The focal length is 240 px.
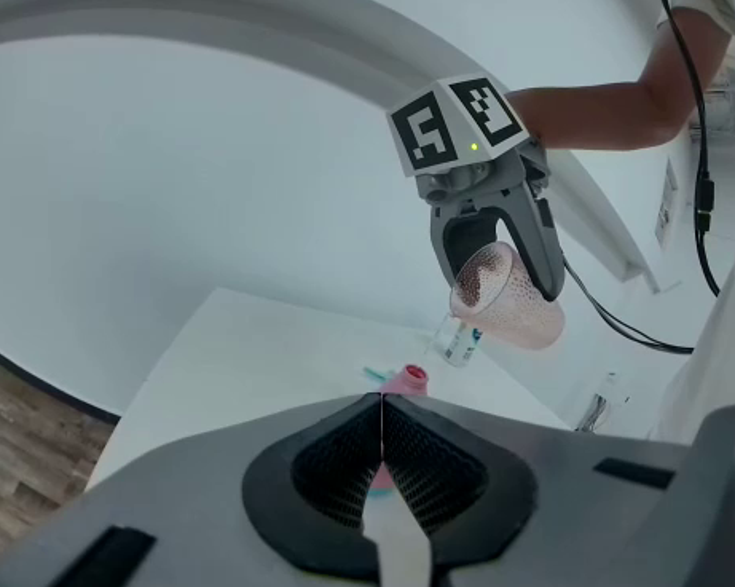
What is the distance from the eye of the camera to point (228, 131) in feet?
1.54

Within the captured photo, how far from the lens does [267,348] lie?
0.40m

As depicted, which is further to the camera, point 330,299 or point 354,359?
point 330,299

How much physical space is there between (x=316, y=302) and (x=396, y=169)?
435 millimetres

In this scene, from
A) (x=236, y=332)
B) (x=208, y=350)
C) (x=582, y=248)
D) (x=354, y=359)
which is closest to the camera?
(x=208, y=350)

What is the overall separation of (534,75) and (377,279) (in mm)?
789

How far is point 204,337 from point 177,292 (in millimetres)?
336

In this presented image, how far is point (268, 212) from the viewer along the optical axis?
566 millimetres

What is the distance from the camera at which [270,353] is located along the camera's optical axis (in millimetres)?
393

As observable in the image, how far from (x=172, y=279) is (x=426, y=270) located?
2.422ft

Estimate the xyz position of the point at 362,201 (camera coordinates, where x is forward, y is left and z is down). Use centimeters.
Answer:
(61.7, 1.4, -24.7)

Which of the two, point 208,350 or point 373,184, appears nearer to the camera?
point 208,350

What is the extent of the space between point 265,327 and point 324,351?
0.12 m

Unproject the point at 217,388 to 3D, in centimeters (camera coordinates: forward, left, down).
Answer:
(28.2, 19.7, 12.7)

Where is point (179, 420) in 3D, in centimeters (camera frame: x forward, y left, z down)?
(21.6, 20.9, 14.4)

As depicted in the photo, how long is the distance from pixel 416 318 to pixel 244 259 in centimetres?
55.2

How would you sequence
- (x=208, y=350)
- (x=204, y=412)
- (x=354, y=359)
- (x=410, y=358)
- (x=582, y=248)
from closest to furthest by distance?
(x=204, y=412), (x=208, y=350), (x=354, y=359), (x=410, y=358), (x=582, y=248)

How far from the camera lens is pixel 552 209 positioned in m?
0.81

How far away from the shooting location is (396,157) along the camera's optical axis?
23.44 inches

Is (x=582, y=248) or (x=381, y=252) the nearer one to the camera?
(x=381, y=252)

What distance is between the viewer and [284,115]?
0.49 metres

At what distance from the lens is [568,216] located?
844 mm

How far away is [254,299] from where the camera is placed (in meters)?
0.54
